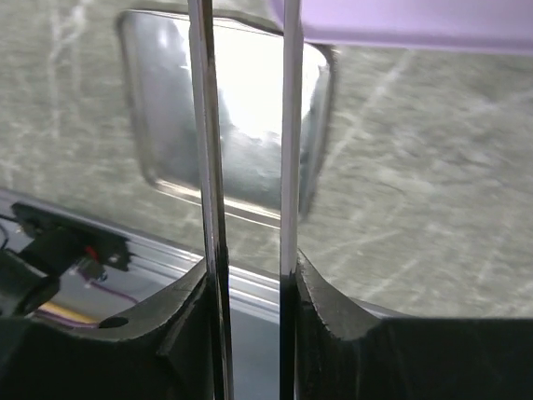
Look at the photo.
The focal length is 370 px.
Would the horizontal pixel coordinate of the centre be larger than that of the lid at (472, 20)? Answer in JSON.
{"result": "no"}

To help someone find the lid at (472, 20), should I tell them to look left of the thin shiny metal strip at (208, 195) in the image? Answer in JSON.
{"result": "no"}

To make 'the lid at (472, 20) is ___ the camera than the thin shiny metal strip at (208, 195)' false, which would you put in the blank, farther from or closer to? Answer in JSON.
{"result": "closer to"}

